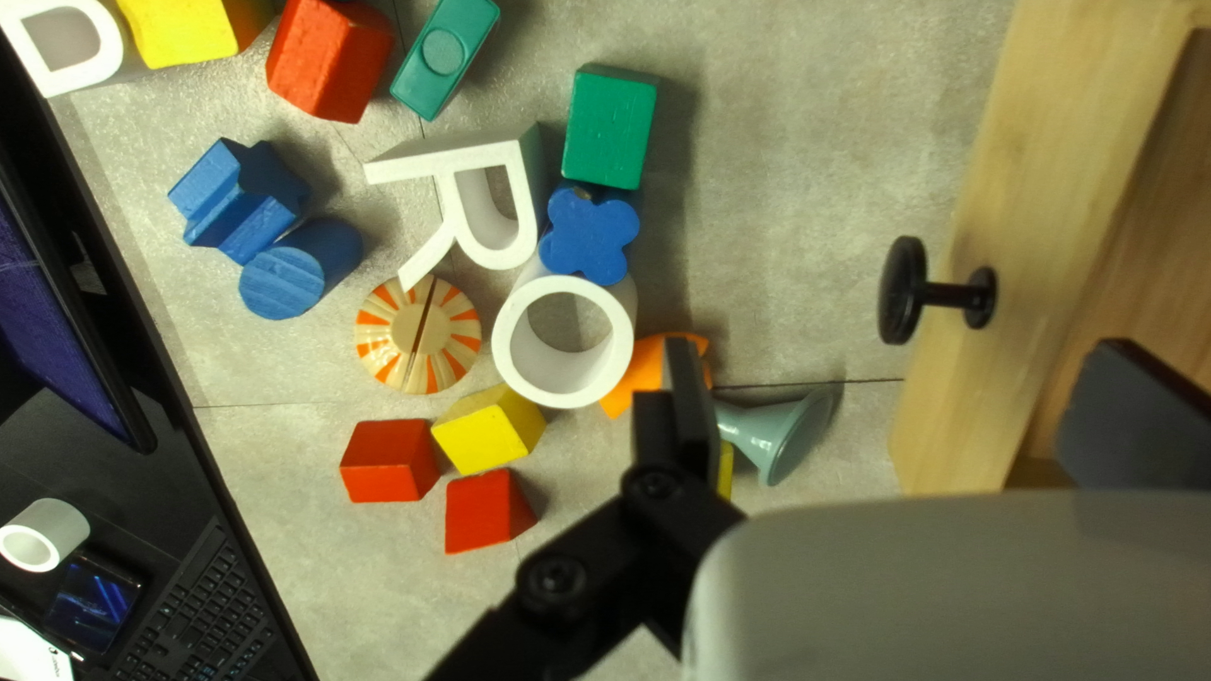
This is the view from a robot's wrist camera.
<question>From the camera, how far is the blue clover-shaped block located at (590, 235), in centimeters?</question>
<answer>26.9 centimeters</answer>
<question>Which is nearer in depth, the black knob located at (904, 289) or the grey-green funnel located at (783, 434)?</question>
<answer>the black knob</answer>
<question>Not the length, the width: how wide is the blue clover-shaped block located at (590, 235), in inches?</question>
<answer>1.2 inches</answer>
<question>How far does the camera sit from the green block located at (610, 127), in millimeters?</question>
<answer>255 millimeters</answer>
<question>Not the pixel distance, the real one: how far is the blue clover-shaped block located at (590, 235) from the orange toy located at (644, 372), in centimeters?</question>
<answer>7.6 centimeters</answer>
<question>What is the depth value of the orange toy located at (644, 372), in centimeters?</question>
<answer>31.4 centimeters</answer>
